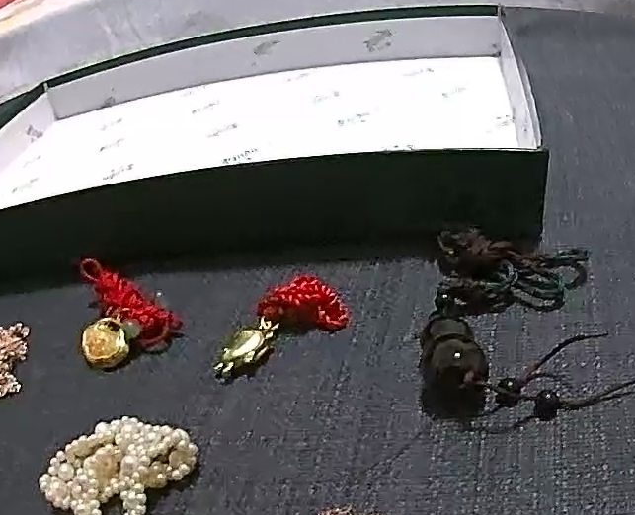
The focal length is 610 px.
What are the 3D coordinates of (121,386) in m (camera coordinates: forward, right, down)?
(0.181, -0.062, 0.038)

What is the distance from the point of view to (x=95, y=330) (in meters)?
0.195

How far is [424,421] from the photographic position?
0.481ft

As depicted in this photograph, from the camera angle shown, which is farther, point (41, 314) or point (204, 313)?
point (41, 314)

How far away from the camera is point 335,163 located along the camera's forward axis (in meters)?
0.194

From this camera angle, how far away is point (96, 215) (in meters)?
0.222

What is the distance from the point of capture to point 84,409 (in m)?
0.176

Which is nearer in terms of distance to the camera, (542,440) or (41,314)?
(542,440)

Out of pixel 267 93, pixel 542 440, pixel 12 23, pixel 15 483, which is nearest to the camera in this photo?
pixel 542 440

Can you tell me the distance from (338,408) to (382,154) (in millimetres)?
81

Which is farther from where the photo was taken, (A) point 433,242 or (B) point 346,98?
(B) point 346,98

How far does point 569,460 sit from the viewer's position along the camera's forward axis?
12.9cm

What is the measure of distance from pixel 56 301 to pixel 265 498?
13.7cm

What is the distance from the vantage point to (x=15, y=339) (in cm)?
20.9

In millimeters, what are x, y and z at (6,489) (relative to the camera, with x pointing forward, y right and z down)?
(157, -97, 63)

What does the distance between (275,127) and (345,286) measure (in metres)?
0.144

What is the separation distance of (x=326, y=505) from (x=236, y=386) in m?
0.050

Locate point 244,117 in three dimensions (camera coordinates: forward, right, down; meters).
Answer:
(0.334, -0.042, -0.080)

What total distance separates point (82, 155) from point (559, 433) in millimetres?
319

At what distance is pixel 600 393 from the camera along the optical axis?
143 mm

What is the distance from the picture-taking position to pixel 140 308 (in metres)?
0.198

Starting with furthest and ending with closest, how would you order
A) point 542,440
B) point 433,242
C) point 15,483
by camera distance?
point 433,242
point 15,483
point 542,440

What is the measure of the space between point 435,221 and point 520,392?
72 mm
